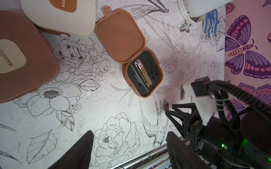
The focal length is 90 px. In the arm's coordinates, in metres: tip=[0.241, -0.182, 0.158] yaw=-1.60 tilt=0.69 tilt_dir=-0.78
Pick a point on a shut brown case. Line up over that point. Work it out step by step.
Shut brown case: pixel (22, 58)
Where the gripper would land: (100, 106)
Gap right in the picture ~ -0.121 m
Gap up in the picture ~ 0.087 m
Picture right, in the arm's axes = (cos(yaw), sin(yaw)) = (cos(-1.60), sin(-1.60)) = (-0.029, -1.000)
Picture up, in the arm's axes = (-sin(yaw), cos(yaw)) = (1.000, -0.029)
Move = gap right * picture right + gap up * picture up = -0.121 * (-0.029, -1.000) + 0.087 * (1.000, -0.029) = (0.091, 0.118) m
Goal = tip + move = (0.241, -0.182) + (0.091, 0.118) = (0.332, -0.064) m
Distance to move = sqrt(0.091**2 + 0.118**2) = 0.149 m
Already lined up (within 0.02 m)? 0.149 >= 0.02, so no
